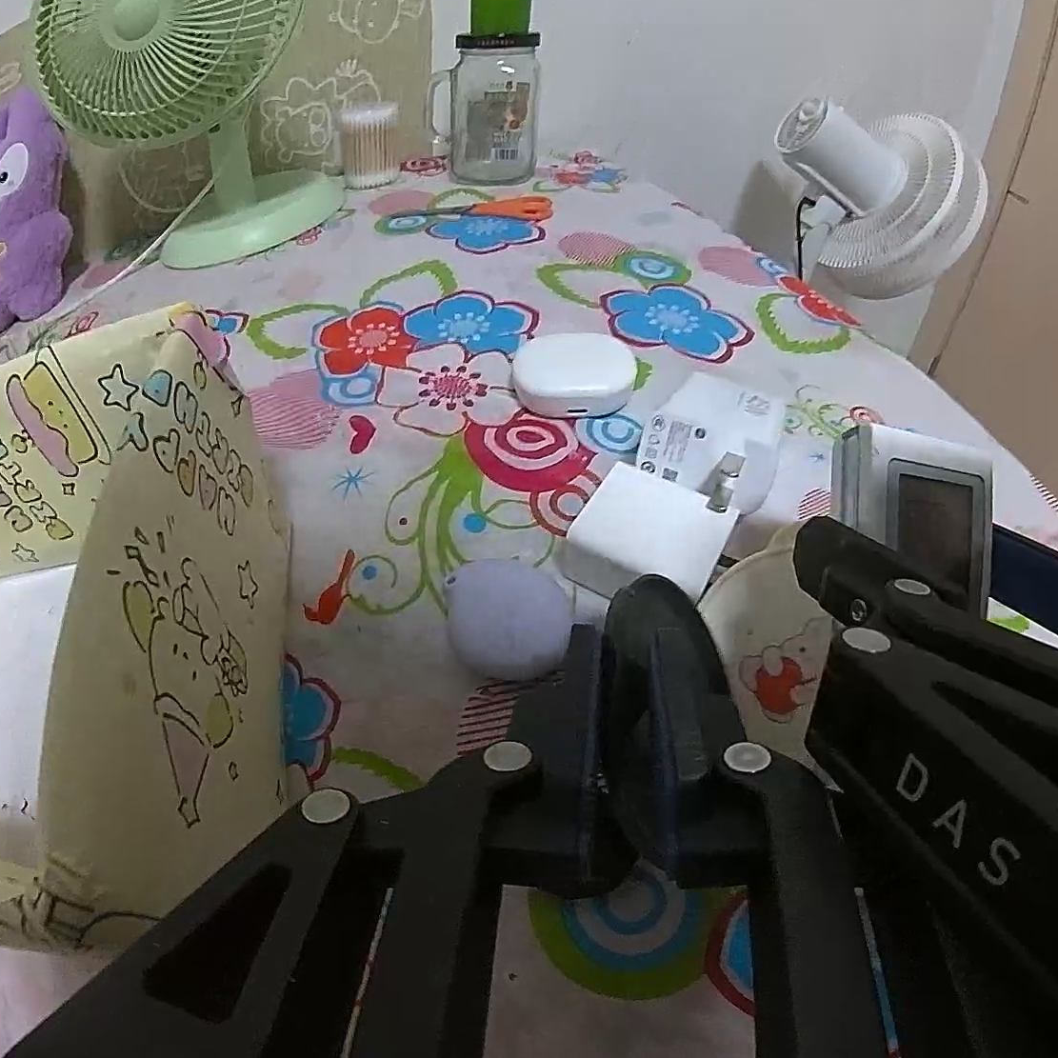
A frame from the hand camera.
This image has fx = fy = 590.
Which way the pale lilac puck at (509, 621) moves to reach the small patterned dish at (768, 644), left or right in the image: right.
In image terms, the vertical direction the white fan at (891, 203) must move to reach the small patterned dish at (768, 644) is down.
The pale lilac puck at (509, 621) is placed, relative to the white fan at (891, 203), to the left in this shot.
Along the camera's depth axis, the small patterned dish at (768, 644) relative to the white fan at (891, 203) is closer.
